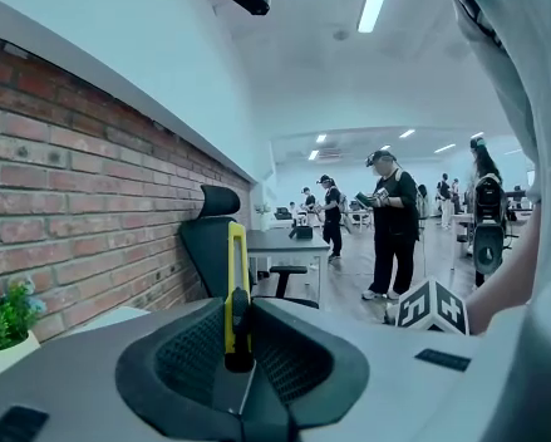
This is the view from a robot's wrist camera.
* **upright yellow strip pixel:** (x=234, y=283)
